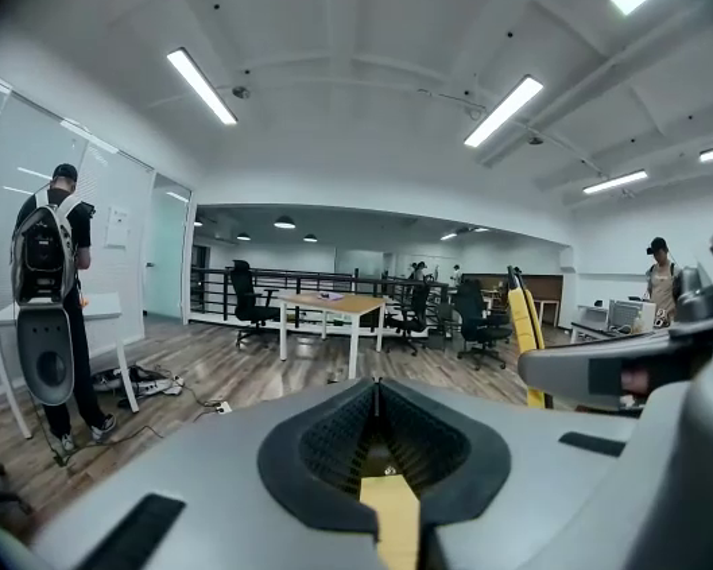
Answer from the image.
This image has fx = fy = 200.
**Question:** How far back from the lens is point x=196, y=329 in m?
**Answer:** 2.92

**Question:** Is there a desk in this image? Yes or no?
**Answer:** yes

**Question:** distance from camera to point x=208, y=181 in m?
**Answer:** 3.05

